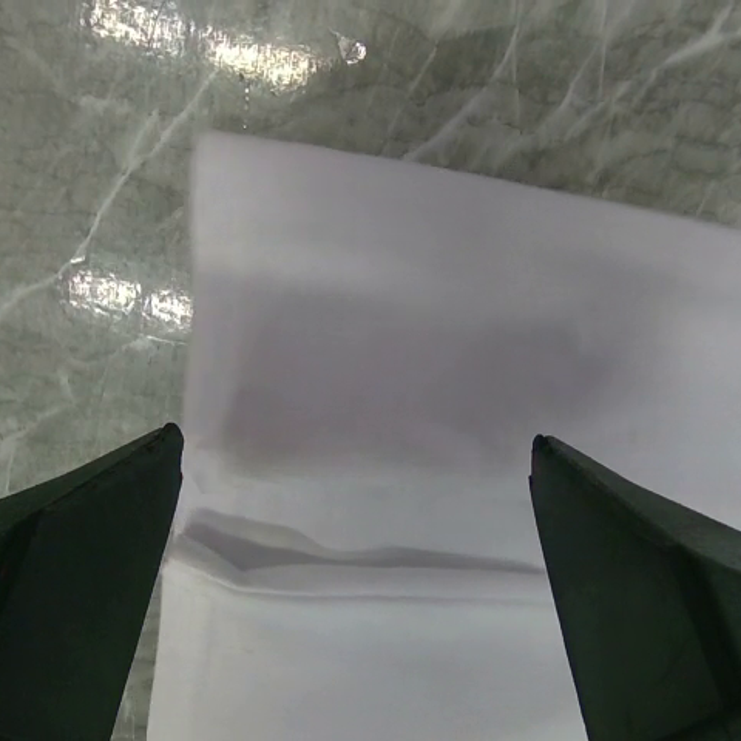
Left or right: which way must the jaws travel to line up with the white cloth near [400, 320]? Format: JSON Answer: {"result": "right"}
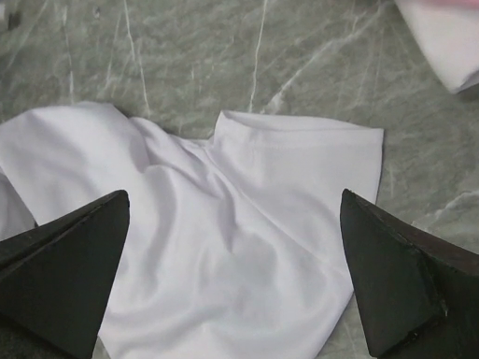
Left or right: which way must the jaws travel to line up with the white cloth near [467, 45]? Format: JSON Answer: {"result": "right"}
